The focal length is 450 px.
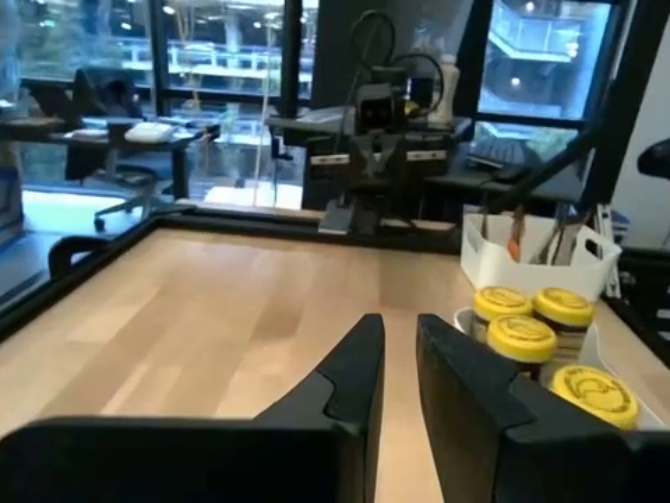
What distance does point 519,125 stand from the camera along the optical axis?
10.964ft

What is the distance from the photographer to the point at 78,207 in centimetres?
332.1

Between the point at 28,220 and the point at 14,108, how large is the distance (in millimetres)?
998

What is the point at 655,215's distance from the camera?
306.0 cm

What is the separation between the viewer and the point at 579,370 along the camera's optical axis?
0.287 metres

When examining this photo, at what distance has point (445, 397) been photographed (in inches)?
3.12

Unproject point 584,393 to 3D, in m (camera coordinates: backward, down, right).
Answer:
(-0.267, 0.086, 0.151)

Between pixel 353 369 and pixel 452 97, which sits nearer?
pixel 353 369

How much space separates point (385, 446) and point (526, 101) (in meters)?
3.471

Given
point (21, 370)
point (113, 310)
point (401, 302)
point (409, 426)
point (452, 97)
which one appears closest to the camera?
point (409, 426)

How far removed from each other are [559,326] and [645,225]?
3395 millimetres

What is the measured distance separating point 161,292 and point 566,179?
34.29 inches

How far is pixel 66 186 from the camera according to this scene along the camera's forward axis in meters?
3.256

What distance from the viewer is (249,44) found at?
126.00 inches

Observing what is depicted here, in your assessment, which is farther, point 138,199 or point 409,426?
point 138,199

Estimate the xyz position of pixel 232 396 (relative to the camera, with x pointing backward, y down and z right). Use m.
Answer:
(-0.412, 0.132, -0.093)

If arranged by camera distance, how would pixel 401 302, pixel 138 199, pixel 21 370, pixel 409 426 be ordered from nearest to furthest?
pixel 409 426, pixel 21 370, pixel 401 302, pixel 138 199

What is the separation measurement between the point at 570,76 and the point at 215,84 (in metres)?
2.552

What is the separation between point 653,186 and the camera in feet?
9.915

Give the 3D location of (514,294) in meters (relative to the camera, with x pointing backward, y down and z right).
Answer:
(-0.385, 0.037, 0.154)

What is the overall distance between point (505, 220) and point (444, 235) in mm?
112

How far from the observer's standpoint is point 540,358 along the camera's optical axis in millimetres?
313

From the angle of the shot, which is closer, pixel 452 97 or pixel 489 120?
pixel 452 97
